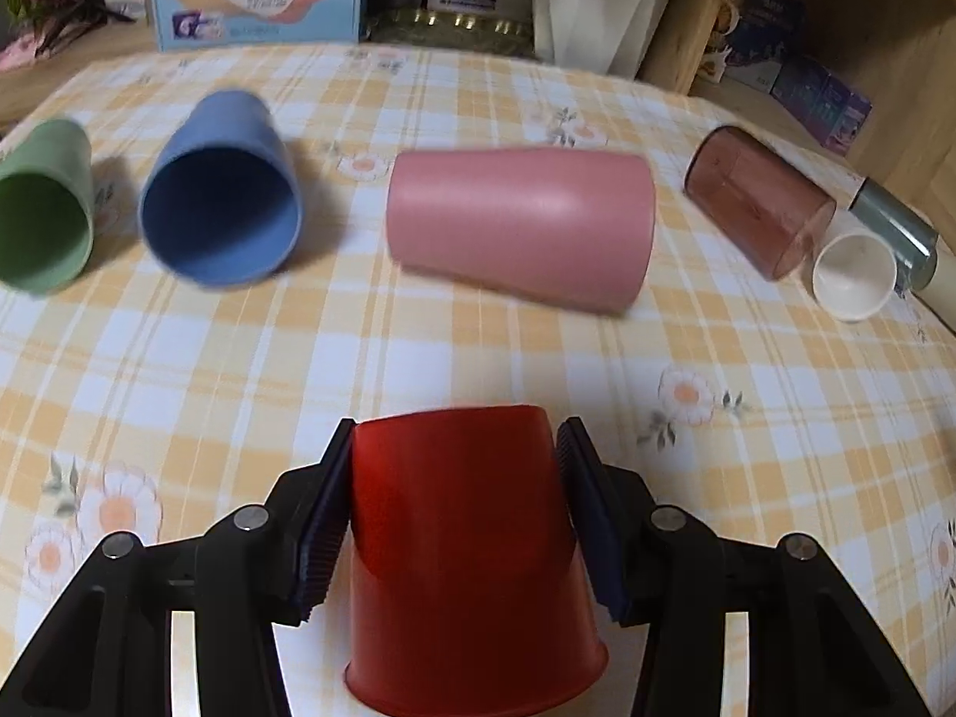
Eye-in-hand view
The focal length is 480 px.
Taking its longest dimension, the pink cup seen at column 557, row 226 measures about 10.3 cm.
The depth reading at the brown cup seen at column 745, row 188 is 24.9 cm.
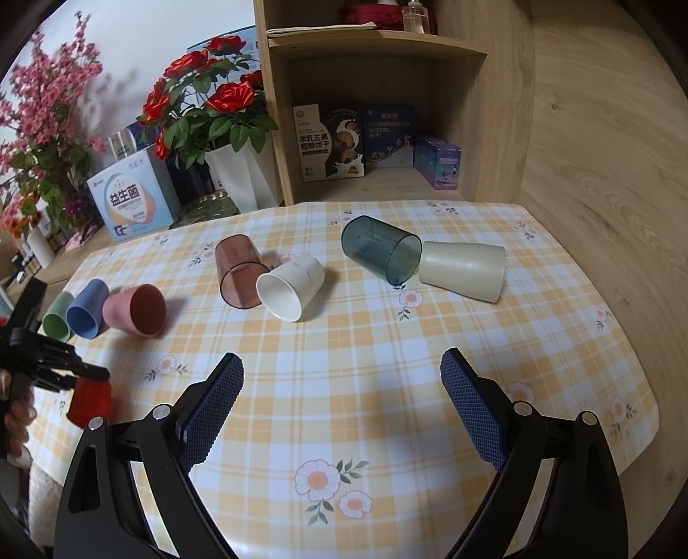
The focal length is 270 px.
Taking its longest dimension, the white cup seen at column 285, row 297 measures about 8.3 cm.
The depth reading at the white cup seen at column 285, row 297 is 31.9 cm.
